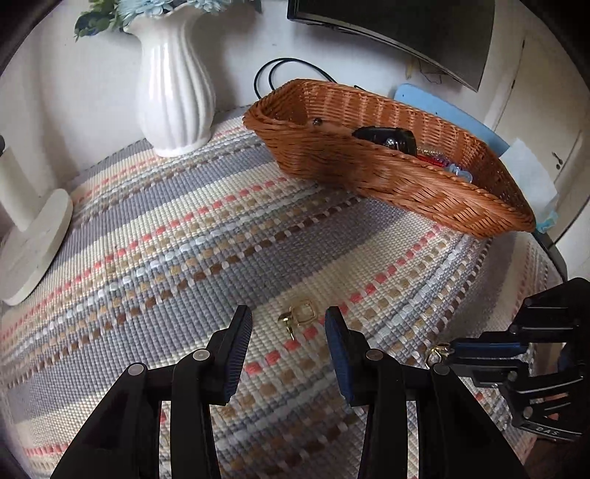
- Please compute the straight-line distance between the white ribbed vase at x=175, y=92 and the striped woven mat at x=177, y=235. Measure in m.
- Approximately 0.142m.
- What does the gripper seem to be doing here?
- It seems to be lining up its fingers around a small gold-colored metal item on the cloth, perhaps to pick it up.
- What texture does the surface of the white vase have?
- The vase has smooth vertical ribs running along its body.
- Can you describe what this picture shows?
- Black gripper fingers reach over a striped woven cloth with a small gold-colored metal item on it, while a brown wicker basket, a white vase with blue flowers and a dark screen are seen behind.
